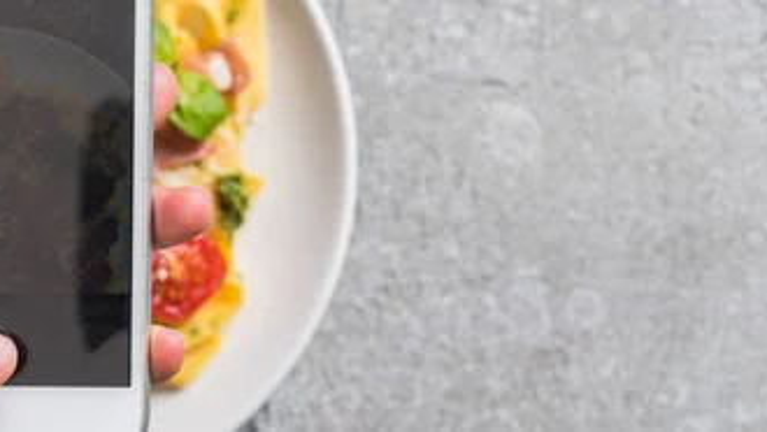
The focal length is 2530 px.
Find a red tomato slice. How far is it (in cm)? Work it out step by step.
Location: (184, 279)
Endpoints: (156, 321), (212, 240)
Size in the image = sqrt((212 - 156)^2 + (321 - 240)^2) = 98 px
Actual size: about 3.3 cm
Depth = focal length * actual size / size in the image = 2530 * 3.3 / 98 = 85.2 cm
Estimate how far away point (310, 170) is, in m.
0.844
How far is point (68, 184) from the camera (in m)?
0.702
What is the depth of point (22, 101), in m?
0.705
